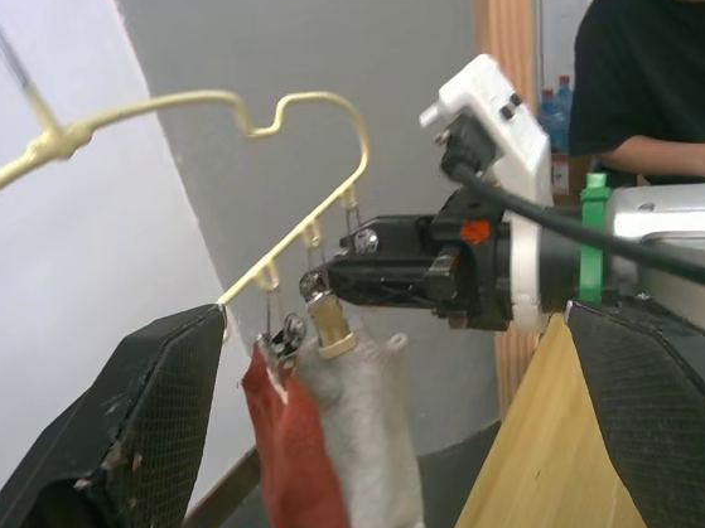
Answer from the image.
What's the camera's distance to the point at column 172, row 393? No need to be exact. Approximately 7 centimeters
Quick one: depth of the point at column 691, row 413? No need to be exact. Approximately 6 centimeters
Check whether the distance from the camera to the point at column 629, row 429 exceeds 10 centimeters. No
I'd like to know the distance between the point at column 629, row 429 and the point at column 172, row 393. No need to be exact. Approximately 7 centimeters
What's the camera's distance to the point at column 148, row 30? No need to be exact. Approximately 83 centimeters
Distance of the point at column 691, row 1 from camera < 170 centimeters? Yes
